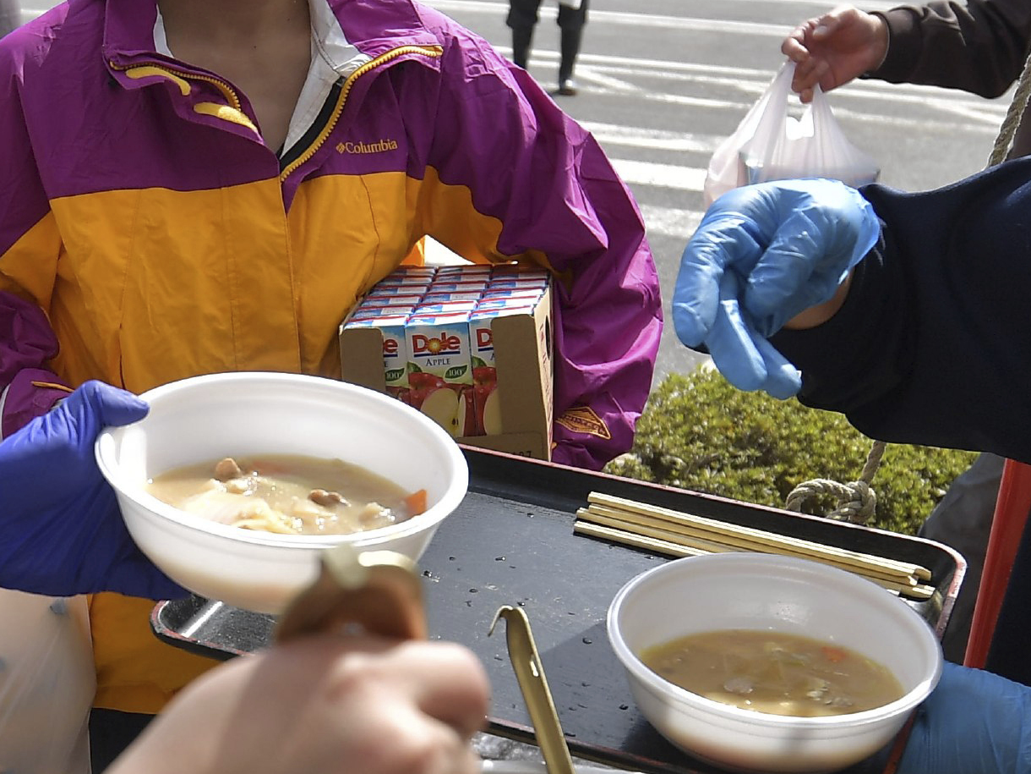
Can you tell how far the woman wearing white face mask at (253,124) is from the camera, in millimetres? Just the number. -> 1187
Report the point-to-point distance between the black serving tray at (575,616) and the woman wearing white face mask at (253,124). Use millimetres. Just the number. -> 415
